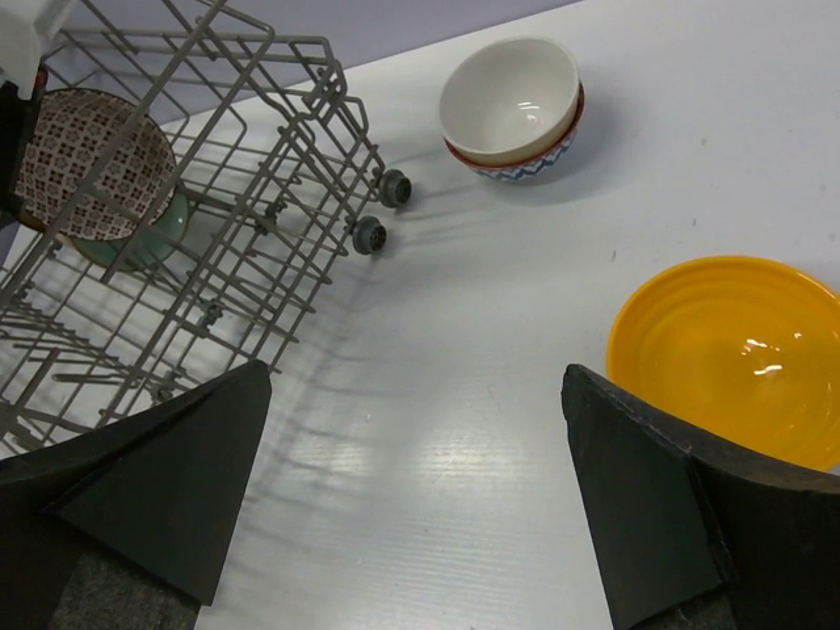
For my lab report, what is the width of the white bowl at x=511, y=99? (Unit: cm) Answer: 11.0 cm
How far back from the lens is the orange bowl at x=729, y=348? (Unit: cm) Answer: 31.2 cm
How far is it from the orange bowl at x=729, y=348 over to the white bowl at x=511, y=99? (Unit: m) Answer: 0.276 m
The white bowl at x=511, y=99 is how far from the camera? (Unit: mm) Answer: 453 mm
